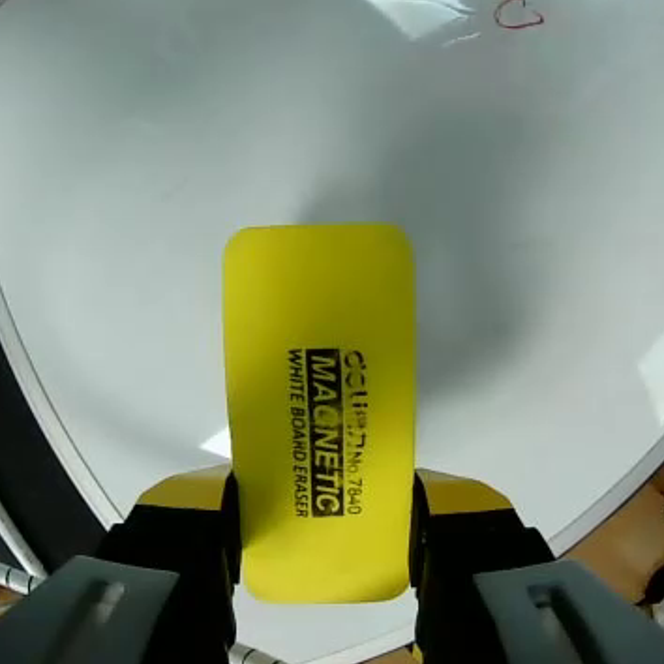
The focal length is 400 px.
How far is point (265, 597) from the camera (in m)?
0.084
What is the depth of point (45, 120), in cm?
18.0
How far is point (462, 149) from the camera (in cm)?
16.7
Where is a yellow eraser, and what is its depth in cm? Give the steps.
Location: (317, 297)
Edges: (229, 413), (413, 413)
Apparent size = 413 - 229 = 184 px
Actual size ≈ 4.3 cm
Distance = focal length · actual size / apparent size = 400 · 4.3 / 184 = 9.3 cm
